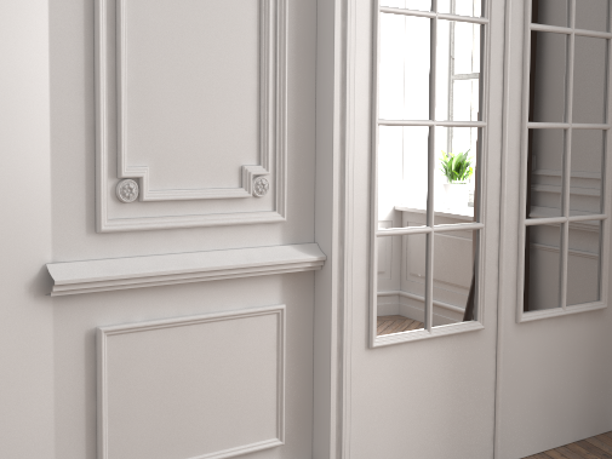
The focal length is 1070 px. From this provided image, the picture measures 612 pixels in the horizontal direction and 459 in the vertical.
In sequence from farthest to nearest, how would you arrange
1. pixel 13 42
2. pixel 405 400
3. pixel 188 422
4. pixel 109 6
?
1. pixel 405 400
2. pixel 188 422
3. pixel 109 6
4. pixel 13 42

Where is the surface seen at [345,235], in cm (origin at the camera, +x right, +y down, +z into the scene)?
(12, 2, 310)

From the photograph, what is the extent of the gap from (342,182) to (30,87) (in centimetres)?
96

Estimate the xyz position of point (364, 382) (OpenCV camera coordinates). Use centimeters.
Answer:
(18, 46, 323)

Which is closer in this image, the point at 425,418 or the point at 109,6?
the point at 109,6

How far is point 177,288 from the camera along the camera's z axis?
2841 mm

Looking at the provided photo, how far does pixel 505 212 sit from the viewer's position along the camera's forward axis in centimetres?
358

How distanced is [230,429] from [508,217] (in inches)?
48.9

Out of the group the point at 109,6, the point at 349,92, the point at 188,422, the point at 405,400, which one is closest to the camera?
the point at 109,6

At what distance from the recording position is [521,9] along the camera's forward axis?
3.57 metres

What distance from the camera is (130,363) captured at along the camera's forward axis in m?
2.76

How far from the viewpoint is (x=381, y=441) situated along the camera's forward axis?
329cm

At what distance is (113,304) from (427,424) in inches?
47.4

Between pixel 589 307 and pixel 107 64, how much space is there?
6.91ft

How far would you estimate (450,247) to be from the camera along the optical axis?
135 inches

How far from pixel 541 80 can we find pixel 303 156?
105 centimetres

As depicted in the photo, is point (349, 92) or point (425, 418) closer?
point (349, 92)

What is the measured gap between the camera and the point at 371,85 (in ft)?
10.4

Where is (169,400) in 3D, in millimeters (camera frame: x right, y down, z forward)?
(-360, 450, 2840)

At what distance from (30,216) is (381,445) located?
1.35 meters

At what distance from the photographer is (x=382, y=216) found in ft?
10.6

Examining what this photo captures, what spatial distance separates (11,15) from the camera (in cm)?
246
